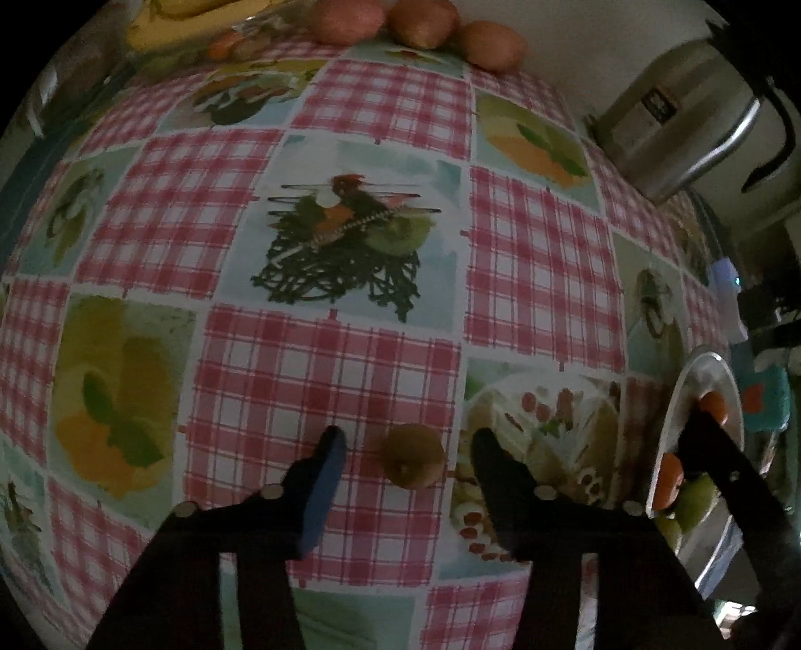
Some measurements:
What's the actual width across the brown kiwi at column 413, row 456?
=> about 0.03 meters
